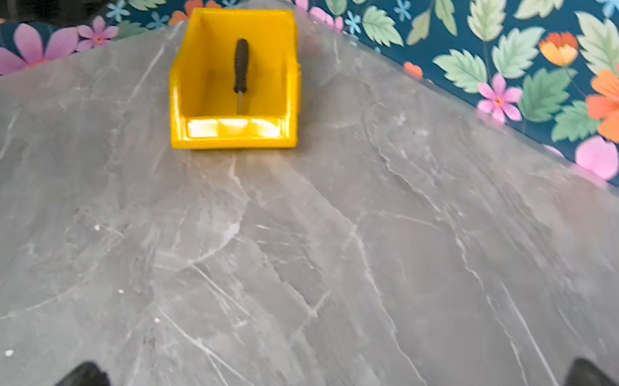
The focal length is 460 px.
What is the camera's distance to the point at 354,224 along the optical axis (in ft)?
1.359

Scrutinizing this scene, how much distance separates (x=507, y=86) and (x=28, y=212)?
50.6 centimetres

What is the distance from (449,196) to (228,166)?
21.8 cm

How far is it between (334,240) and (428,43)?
30.7cm

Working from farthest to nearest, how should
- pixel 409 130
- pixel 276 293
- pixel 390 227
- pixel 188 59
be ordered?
pixel 409 130 > pixel 188 59 > pixel 390 227 > pixel 276 293

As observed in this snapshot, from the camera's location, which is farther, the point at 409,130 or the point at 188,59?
the point at 409,130

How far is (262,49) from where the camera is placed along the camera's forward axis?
21.33 inches

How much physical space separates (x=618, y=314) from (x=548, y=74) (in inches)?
9.30

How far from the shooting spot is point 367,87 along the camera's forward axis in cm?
55.7

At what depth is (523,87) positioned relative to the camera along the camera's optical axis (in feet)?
1.646

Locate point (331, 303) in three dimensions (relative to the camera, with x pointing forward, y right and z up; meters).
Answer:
(0.362, 0.018, -0.076)

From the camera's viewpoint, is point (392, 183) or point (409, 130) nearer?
point (392, 183)

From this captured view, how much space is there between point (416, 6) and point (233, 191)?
0.330m

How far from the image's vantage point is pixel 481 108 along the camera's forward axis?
557 mm

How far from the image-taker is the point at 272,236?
1.322 ft

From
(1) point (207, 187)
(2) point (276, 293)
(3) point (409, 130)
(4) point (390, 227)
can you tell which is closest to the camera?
(2) point (276, 293)

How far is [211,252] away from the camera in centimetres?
39.1

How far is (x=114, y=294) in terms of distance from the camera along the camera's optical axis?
364 millimetres

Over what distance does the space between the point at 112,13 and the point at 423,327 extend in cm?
60.1

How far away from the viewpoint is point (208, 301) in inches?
14.24

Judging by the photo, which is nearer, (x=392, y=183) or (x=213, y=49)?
(x=392, y=183)

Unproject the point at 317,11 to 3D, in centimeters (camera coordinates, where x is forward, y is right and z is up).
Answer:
(71.0, 1.5, 27.8)

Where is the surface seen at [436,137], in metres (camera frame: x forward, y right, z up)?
(0.499, 0.142, 0.059)
